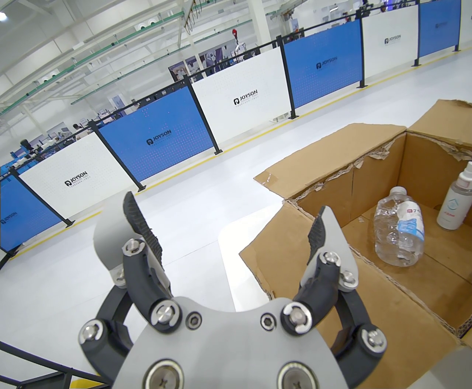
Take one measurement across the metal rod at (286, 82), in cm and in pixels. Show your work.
Actual size ≈ 116.0 cm
Endpoints: (279, 35), (293, 118)
Size in the image = √((293 - 279)² + (118 - 35)²) = 84 px
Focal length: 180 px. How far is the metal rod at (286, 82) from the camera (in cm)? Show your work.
Depth = focal length × actual size / size in the image = 180 × 116.0 / 84 = 248.6 cm
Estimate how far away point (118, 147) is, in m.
2.551
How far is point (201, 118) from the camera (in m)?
2.617
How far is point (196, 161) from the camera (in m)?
2.910
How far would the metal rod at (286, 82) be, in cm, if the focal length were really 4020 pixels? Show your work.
Depth = focal length × actual size / size in the image = 4020 × 116.0 / 84 = 5551.4 cm
